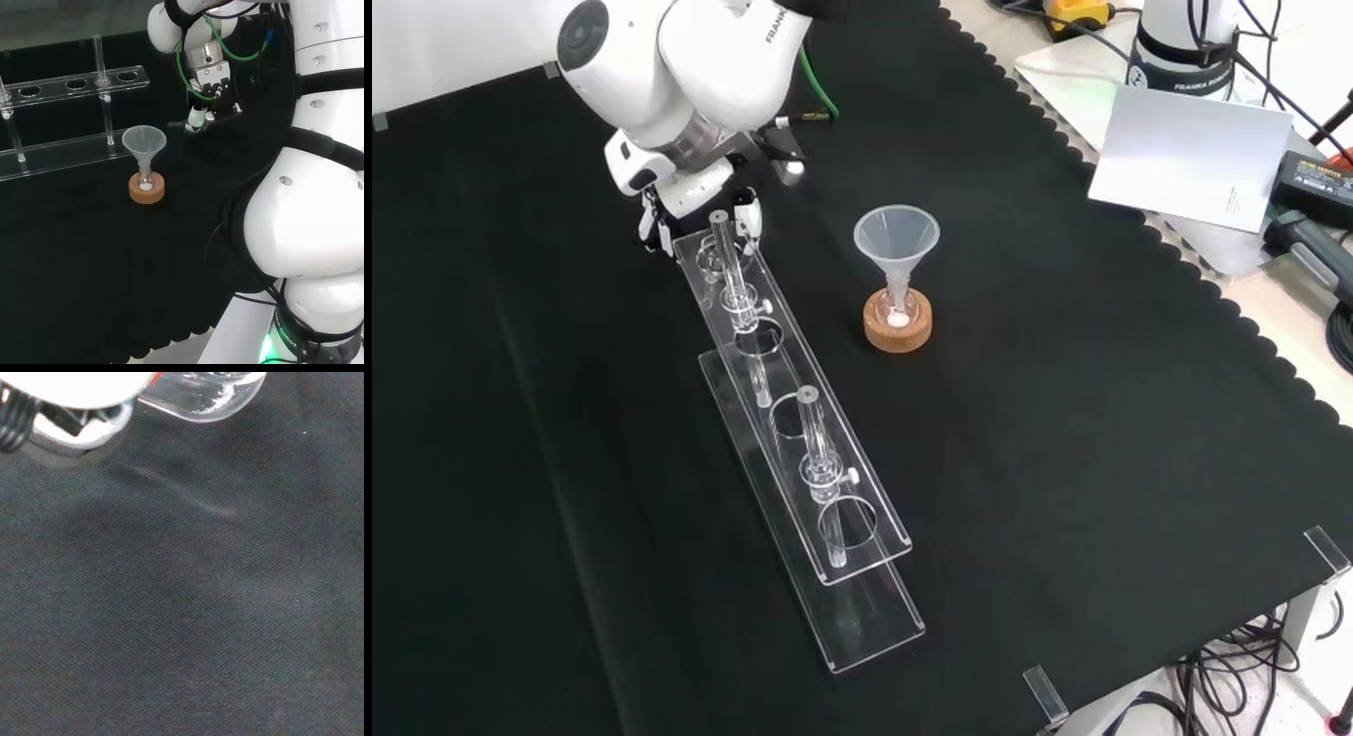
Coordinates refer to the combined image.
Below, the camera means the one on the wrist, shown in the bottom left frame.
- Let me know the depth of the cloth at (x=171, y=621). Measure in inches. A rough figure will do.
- Maybe 5 in.
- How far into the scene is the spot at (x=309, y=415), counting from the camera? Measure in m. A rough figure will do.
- Maybe 0.17 m.
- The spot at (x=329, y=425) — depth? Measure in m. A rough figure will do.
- Maybe 0.17 m.
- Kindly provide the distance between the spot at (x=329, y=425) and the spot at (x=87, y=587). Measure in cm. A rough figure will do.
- Approximately 10 cm.
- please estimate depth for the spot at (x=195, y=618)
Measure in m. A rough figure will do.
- 0.13 m, roughly.
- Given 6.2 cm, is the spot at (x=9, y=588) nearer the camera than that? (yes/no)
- no
